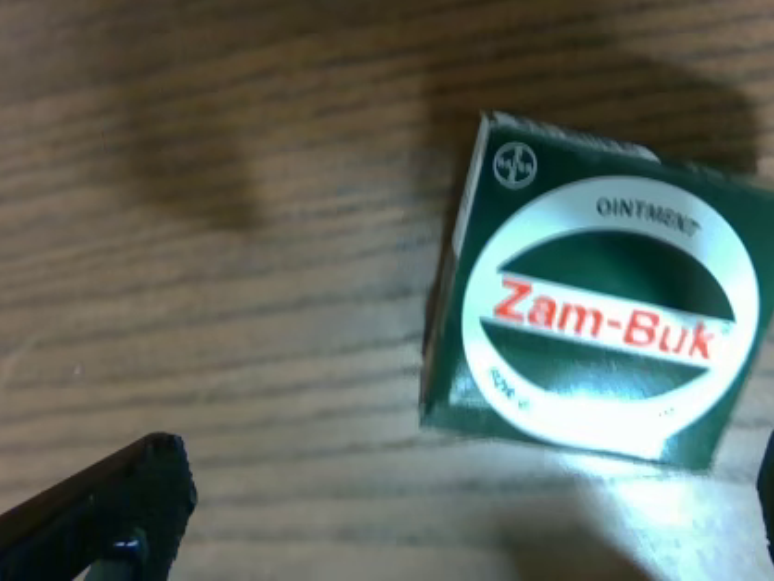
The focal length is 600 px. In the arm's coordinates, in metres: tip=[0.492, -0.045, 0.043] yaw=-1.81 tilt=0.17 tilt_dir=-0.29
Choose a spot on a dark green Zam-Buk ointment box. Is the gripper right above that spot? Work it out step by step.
Dark green Zam-Buk ointment box: pixel (617, 267)
Spot straight below the gripper: (455, 388)
Error right in the image ≈ 0.030 m
Error up in the image ≈ 0.026 m
Image right, in the arm's axes = (cos(yaw), sin(yaw)) = (cos(-1.81), sin(-1.81)) = (-0.237, -0.972)
Image up, in the arm's axes = (-sin(yaw), cos(yaw)) = (0.972, -0.237)
Move = error right · image right + error up · image up = 0.030 · (-0.237, -0.972) + 0.026 · (0.972, -0.237) = (0.018, -0.035) m
Target = tip + move = (0.492, -0.045) + (0.018, -0.035) = (0.510, -0.080) m
Length of the move = √(0.018² + (-0.035)²) = 0.039 m
Lined up (within 0.02 m)? 0.039 ≥ 0.02, so no
